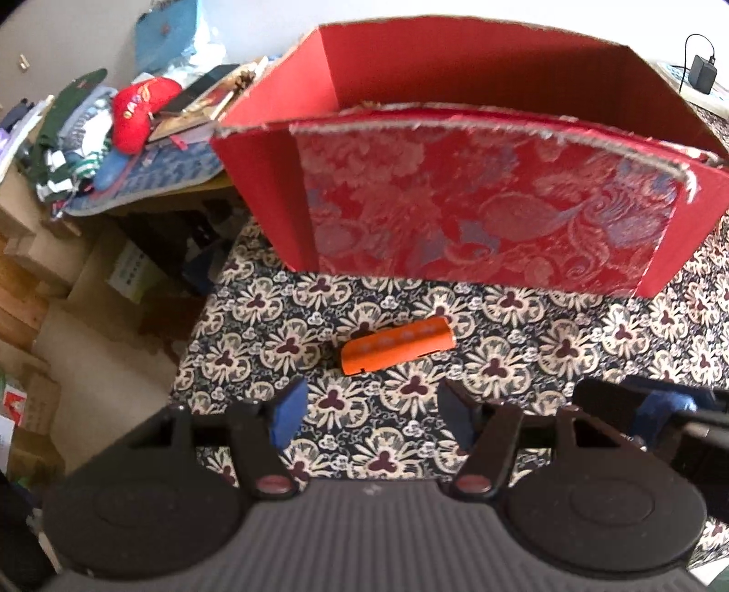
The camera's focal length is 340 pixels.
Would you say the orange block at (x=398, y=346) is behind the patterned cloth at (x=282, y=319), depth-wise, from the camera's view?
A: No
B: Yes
A: No
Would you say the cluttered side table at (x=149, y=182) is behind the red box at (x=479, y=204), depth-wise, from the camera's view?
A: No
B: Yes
B: Yes
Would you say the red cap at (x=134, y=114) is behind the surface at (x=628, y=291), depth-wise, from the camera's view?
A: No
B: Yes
B: Yes
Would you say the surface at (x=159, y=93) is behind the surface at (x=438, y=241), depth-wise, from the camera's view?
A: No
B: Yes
B: Yes
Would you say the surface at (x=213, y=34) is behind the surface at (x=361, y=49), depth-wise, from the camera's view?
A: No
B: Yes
B: Yes
